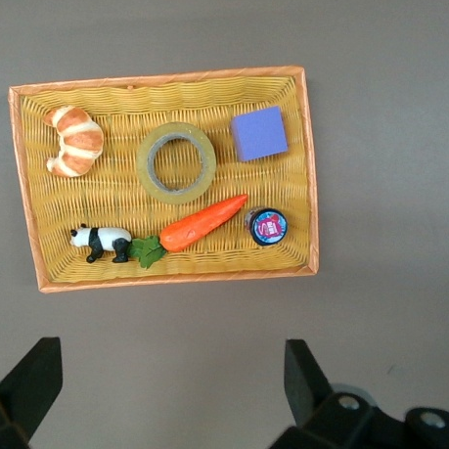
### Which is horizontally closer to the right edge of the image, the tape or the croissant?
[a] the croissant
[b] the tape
[b] the tape

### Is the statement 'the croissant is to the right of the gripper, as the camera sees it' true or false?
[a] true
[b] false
[b] false

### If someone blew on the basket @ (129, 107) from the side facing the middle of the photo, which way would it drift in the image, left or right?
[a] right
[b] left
[b] left

